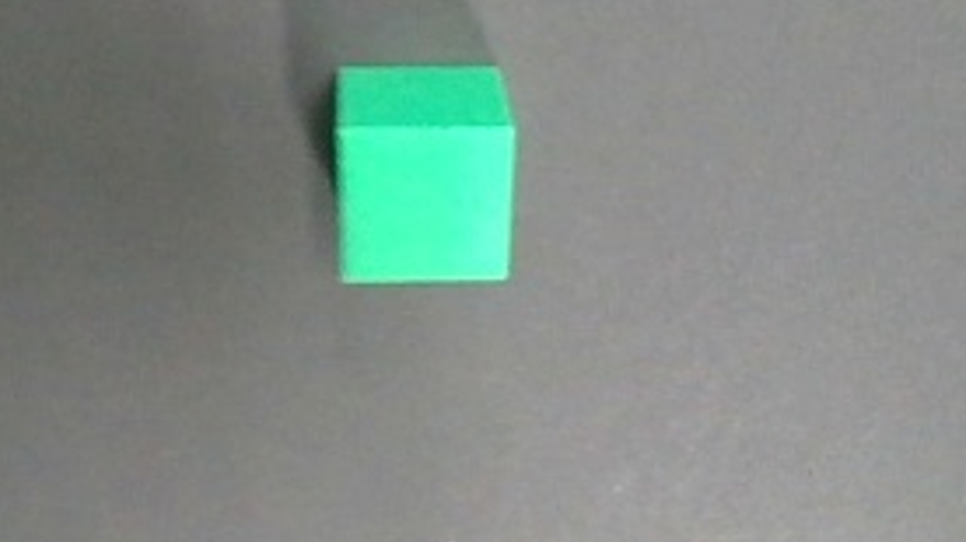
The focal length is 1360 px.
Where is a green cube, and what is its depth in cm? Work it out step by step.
Pixel: (425, 131)
Opposite edges: (425, 68), (425, 281)
Size in pixels = 281 − 68 = 213 px
Actual size ≈ 4.6 cm
Distance = focal length × actual size / size in pixels = 1360 × 4.6 / 213 = 29.4 cm
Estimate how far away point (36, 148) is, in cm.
30.4
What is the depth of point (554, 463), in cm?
35.3
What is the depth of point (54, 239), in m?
0.32
